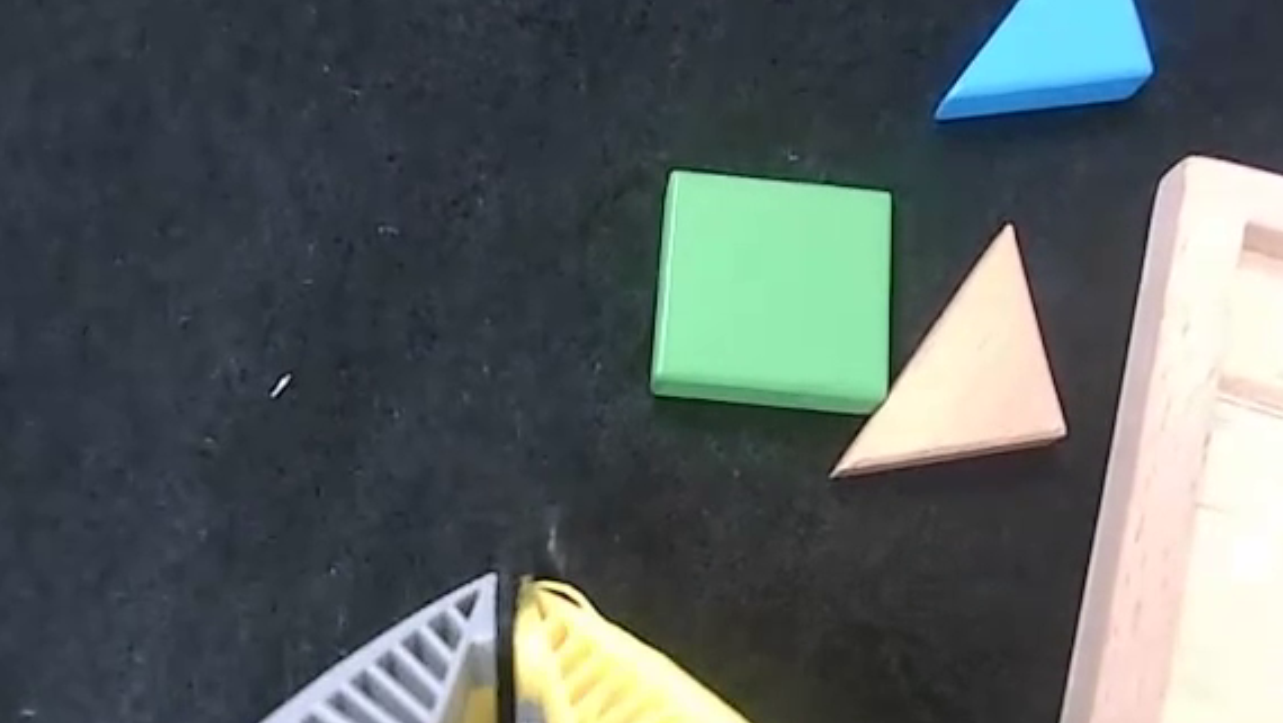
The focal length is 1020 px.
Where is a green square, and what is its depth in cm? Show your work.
Position in the image: (775, 291)
Edge pixels: (660, 282), (889, 302)
Size in the image = √((889 − 660)² + (302 − 282)²) = 230 px
Physical size ≈ 3.4 cm
Distance = focal length × physical size / size in the image = 1020 × 3.4 / 230 = 15.1 cm
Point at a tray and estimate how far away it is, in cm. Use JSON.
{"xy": [1158, 602], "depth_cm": 14.4}
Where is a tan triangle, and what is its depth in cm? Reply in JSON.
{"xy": [966, 381], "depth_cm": 15.3}
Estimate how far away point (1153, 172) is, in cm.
16.7
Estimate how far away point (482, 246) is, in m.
0.166
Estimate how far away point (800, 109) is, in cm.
17.1
